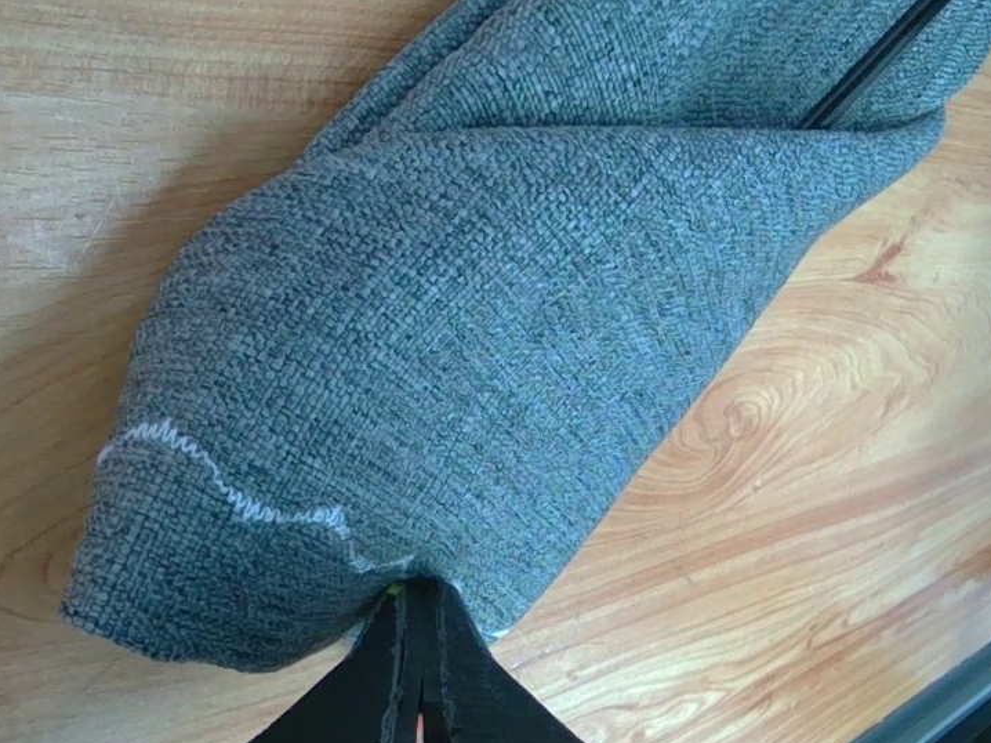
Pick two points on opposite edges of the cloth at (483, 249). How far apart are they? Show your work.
Real size ≈ 7.3 cm
Opposite edges: (335, 119), (677, 419)
Size in the image = √((677 - 335)² + (419 - 119)²) = 455 px
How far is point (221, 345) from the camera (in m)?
0.109
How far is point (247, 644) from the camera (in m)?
0.120
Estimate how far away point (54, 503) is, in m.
0.118
